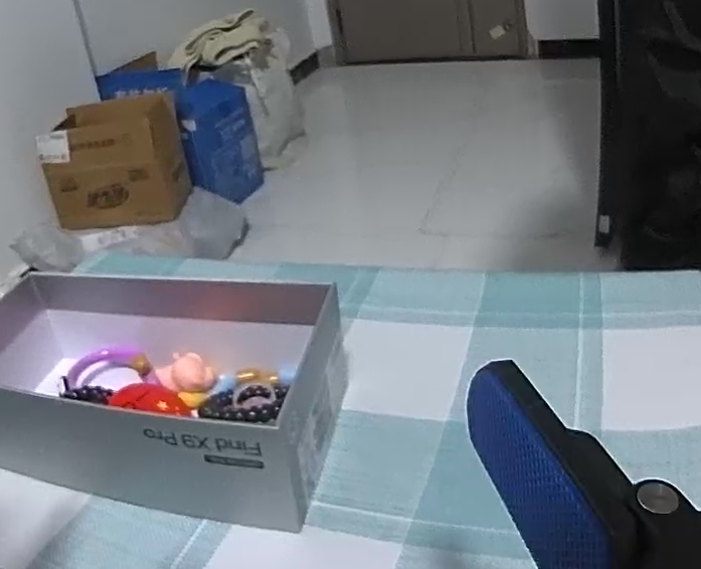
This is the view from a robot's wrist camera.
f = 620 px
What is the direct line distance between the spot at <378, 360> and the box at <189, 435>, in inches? 5.3
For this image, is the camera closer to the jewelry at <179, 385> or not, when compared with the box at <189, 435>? no
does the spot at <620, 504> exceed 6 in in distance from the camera no
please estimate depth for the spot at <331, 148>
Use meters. 1.769
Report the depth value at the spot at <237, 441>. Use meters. 0.215
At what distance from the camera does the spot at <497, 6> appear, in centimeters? 224.6
